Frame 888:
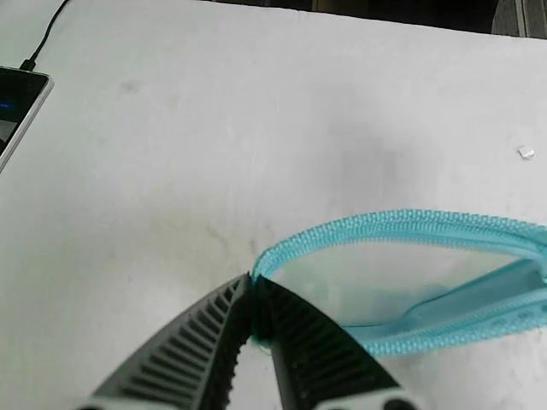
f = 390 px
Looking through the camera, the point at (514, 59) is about 325 millimeters away.
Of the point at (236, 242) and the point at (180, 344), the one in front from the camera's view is the point at (180, 344).
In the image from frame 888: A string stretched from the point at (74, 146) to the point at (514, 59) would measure 367 millimeters.
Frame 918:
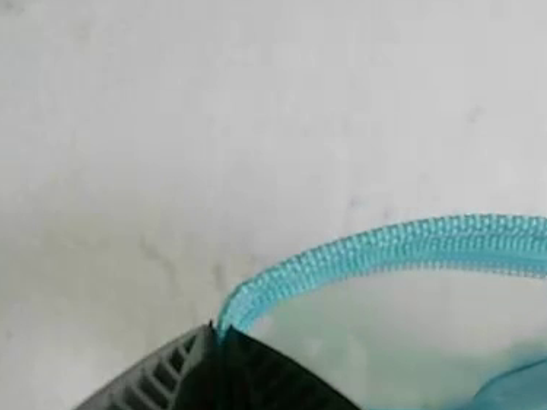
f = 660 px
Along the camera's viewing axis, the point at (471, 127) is 315 millimeters out.
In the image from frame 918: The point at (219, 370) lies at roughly 128 millimeters from the camera.
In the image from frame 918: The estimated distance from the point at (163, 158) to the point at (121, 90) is 38 millimeters.
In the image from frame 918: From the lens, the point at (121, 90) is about 308 millimeters away.
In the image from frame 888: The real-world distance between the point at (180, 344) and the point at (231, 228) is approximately 206 millimeters.
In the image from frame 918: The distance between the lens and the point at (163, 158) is 304 millimeters.
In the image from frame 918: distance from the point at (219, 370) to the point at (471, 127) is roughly 224 millimeters
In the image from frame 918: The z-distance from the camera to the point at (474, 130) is 315 millimeters.
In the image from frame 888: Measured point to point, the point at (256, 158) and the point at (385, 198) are 106 millimeters apart.
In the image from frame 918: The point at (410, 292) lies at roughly 292 millimeters from the camera.
